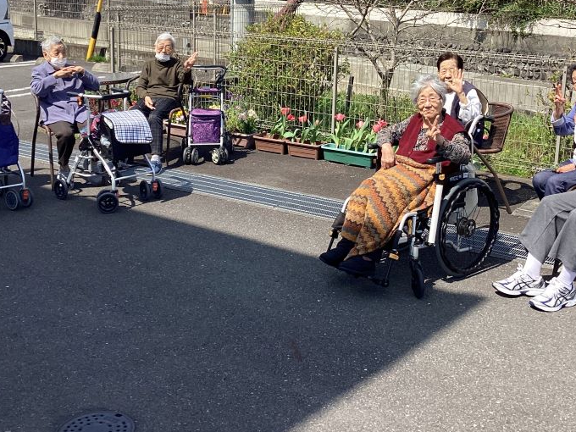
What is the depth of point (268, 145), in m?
8.445
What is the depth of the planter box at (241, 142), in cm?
861.7
